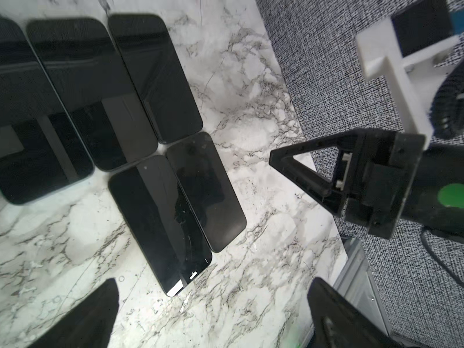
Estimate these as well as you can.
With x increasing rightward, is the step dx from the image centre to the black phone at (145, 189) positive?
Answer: No
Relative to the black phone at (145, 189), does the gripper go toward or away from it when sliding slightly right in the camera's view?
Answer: Away from
